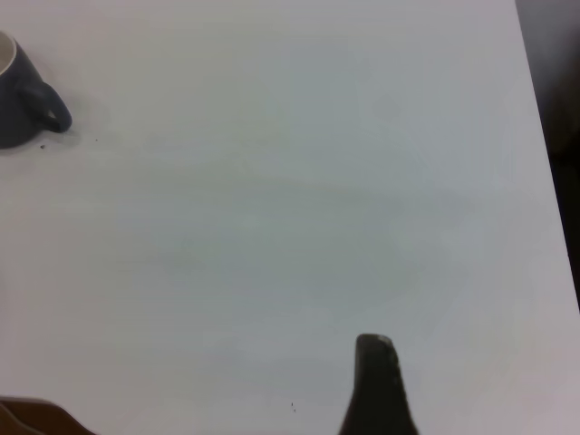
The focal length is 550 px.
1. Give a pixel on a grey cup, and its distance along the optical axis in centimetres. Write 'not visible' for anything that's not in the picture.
(19,99), 51.0 cm
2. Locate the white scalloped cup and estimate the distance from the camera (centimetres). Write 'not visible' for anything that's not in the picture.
not visible
